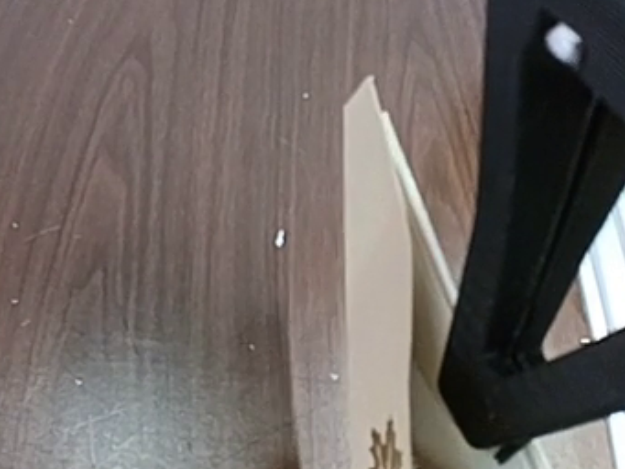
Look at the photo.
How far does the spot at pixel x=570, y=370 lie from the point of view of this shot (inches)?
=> approx. 2.8 inches
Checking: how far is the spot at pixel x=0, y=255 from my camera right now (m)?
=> approx. 0.278 meters
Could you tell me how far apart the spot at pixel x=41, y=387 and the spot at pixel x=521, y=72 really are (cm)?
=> approx. 25.2 centimeters
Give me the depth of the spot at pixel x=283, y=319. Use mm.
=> approx. 299 millimeters
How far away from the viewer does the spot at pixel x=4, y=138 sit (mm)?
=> approx. 309 millimeters
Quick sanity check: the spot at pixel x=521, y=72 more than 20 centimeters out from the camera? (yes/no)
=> no
